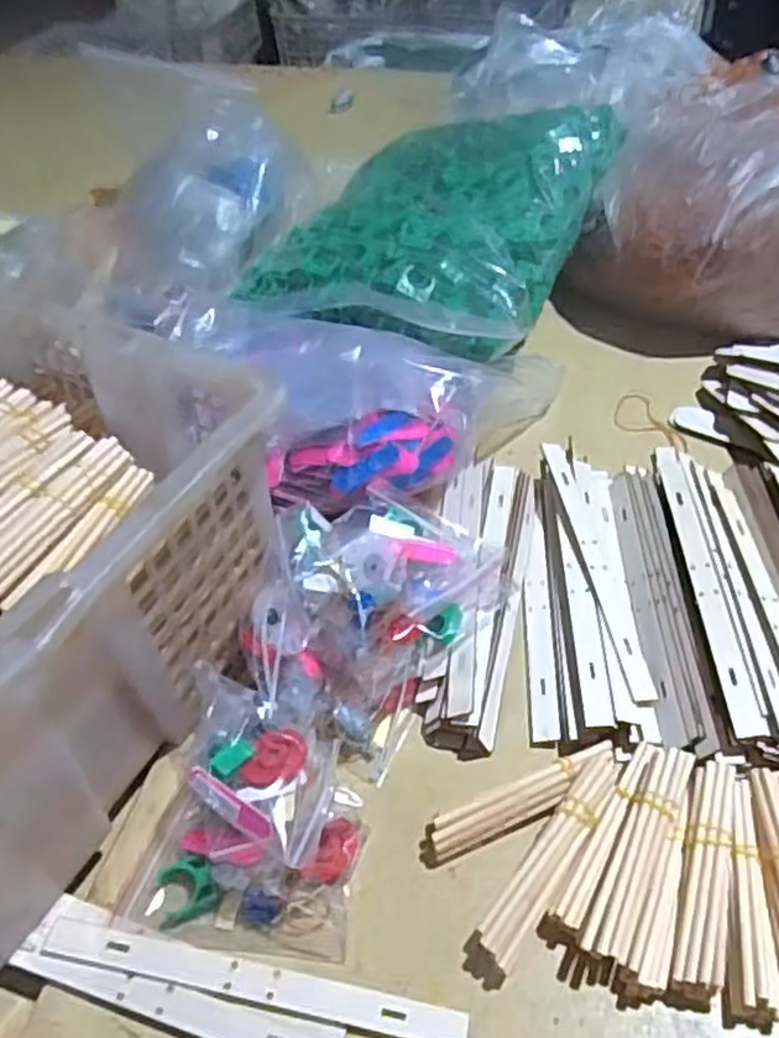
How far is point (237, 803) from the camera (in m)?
0.371
